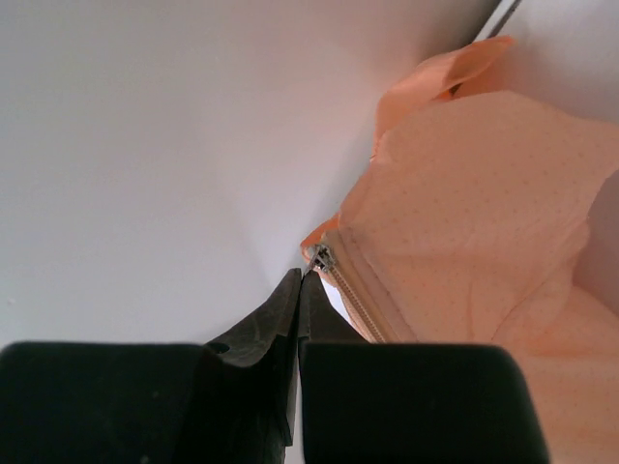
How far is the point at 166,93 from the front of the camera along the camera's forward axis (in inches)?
10.21

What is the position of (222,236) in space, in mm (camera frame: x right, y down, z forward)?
(-118, 9, 469)

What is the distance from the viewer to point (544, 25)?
27.8cm

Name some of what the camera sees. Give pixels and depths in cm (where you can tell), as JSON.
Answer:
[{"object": "zipper", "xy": [353, 300]}, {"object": "back wall", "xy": [144, 145], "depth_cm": 28.9}, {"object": "peach collar", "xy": [463, 193]}]

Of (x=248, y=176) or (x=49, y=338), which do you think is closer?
(x=248, y=176)

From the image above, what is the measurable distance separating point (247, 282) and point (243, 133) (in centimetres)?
36.0

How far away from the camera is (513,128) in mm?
267

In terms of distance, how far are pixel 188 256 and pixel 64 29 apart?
307 millimetres

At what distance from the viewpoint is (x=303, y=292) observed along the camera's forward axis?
115 millimetres

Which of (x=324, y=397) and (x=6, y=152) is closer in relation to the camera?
(x=324, y=397)

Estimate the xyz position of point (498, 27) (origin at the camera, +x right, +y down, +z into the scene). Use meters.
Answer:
(0.149, -0.167, 0.310)

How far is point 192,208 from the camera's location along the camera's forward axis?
15.29 inches

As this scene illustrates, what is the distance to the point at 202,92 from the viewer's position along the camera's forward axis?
0.271 metres

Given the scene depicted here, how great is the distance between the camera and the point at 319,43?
28.2cm

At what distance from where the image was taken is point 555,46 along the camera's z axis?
0.902ft

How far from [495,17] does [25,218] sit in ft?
1.357

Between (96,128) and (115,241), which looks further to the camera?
(115,241)

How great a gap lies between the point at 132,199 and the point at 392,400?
0.352 meters
